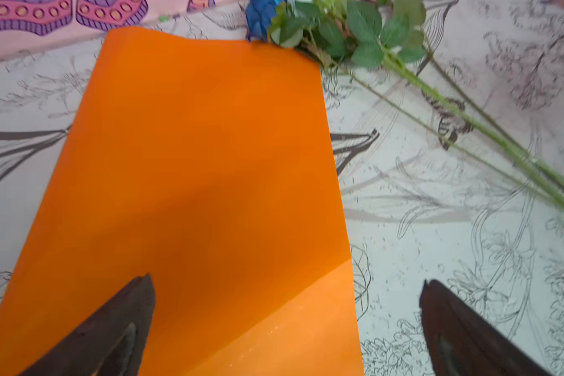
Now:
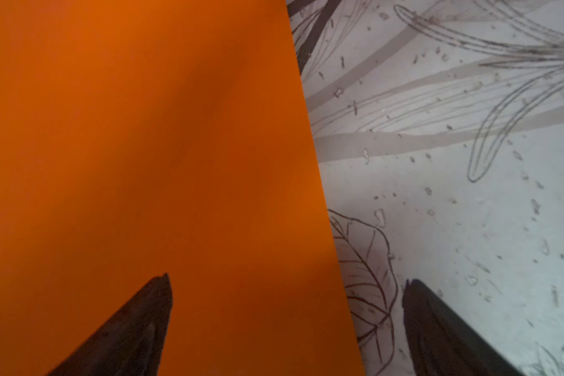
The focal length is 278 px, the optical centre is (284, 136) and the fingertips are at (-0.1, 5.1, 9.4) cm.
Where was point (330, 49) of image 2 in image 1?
[348, 173]
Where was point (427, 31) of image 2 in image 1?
[385, 178]
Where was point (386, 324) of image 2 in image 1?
[365, 293]
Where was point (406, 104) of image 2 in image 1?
[376, 203]
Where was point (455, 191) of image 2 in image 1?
[393, 241]
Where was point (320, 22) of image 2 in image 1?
[345, 162]
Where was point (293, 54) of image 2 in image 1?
[333, 170]
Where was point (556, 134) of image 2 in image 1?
[424, 227]
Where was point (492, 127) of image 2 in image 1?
[405, 220]
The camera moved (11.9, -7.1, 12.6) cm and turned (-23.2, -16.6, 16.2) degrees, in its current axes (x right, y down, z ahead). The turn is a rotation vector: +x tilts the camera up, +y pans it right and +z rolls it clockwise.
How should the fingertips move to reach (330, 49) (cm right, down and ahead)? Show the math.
Match in image 1: (348, 173)
Lens distortion: small
Without the rotation = (348, 173) rotated by (23.2, 16.6, -16.2) degrees = (439, 20)
Parallax in x = 439 - 330 = 109 px
Pixels from centre = 439 - 284 = 155 px
Depth = (focal length * move right - pixels from centre * move ahead) / parallax = (278 * 11.9 - 155 * 12.6) / 109 = (3308.2 - 1953) / 109 = 1355.2 / 109 = 12.4 cm
Right of the camera: about 2.1 cm
Down from the camera: about -3.7 cm
From the fingertips = (right, down, depth) - fingertips = (2.1, -3.7, 12.4) - (-0.1, 5.1, 9.4) = (2.2, -8.8, 3.0) cm
Would closing now pinch that exact spot? no
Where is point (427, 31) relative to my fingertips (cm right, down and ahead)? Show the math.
Match in image 1: (385, 178)
Lens distortion: small
Without the rotation = (385, 178) rotated by (23.2, 16.6, -16.2) degrees = (490, 10)
Parallax in x = 490 - 427 = 63 px
Pixels from centre = 490 - 284 = 206 px
Depth = (focal length * move right - pixels from centre * move ahead) / parallax = (278 * 11.9 - 206 * 12.6) / 63 = (3308.2 - 2595.6) / 63 = 712.6 / 63 = 11.3 cm
Right of the camera: about 5.8 cm
Down from the camera: about -4.0 cm
From the fingertips = (right, down, depth) - fingertips = (5.8, -4.0, 11.3) - (-0.1, 5.1, 9.4) = (5.9, -9.1, 1.9) cm
Would closing now pinch that exact spot? no
